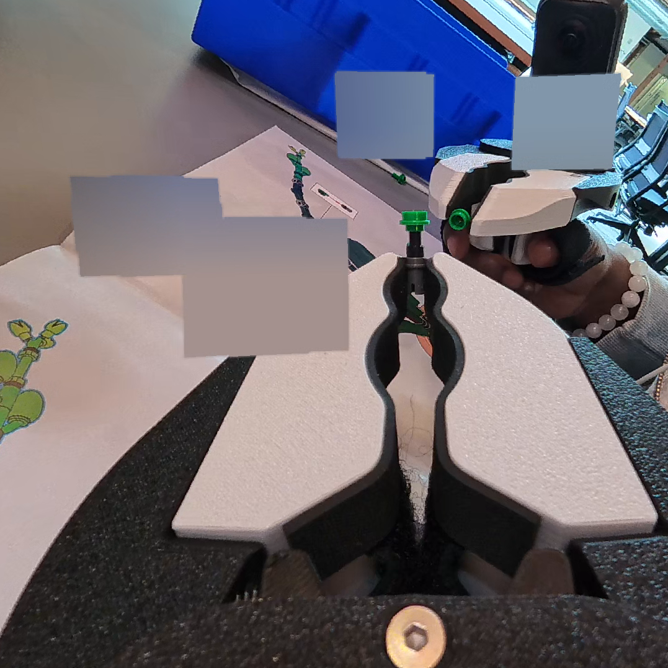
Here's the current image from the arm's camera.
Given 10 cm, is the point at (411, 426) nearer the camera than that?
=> No.
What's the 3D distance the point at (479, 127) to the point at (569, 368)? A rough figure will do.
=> Approximately 32 cm.
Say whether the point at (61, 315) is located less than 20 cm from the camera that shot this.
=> Yes.
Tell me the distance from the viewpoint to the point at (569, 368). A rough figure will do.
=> Approximately 8 cm.
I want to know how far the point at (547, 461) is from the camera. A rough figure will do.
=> Approximately 7 cm.
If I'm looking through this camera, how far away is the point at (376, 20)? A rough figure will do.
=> Approximately 30 cm.
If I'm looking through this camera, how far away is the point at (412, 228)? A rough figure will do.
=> Approximately 12 cm.
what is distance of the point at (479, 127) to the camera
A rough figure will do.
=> Approximately 35 cm.
